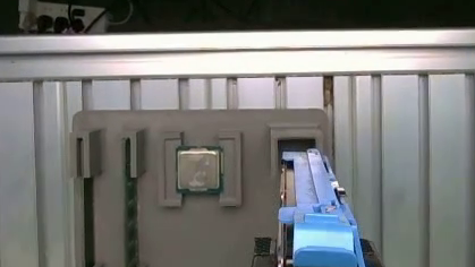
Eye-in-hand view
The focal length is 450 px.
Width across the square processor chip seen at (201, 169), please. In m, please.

0.037 m

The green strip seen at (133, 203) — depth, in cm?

35.3 cm

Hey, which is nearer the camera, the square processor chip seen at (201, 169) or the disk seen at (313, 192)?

The disk

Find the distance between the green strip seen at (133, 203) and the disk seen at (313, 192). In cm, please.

22.5 cm

